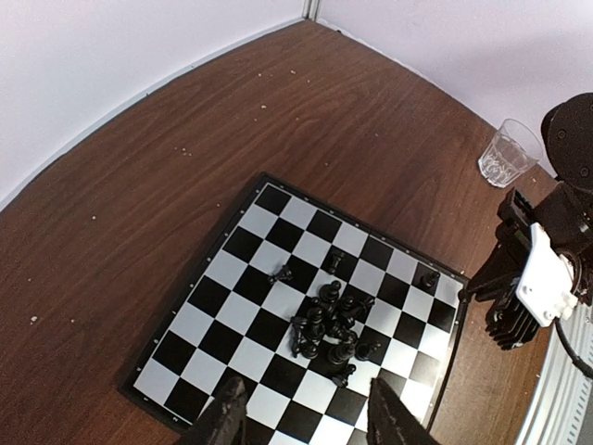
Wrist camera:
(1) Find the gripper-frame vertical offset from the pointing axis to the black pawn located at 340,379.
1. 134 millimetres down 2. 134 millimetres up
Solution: 1. 134 millimetres down
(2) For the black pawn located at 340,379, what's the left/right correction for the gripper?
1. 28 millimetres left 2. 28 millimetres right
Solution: 2. 28 millimetres right
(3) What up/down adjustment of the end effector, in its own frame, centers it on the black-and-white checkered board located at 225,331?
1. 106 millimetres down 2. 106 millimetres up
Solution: 1. 106 millimetres down
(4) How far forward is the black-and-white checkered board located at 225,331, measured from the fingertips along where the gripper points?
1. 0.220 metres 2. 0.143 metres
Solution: 2. 0.143 metres
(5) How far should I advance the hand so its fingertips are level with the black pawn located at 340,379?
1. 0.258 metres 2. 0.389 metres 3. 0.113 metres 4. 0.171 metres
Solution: 3. 0.113 metres
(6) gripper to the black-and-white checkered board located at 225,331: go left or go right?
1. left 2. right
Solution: 1. left
